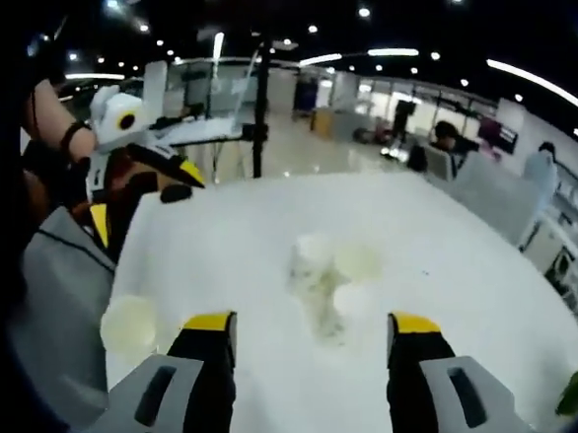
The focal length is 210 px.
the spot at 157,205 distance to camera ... 485 millimetres
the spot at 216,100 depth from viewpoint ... 4867 millimetres
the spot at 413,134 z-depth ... 4097 millimetres
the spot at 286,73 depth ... 4658 millimetres
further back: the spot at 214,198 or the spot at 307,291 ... the spot at 214,198
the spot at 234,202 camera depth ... 527 millimetres
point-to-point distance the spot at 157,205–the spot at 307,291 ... 451 millimetres
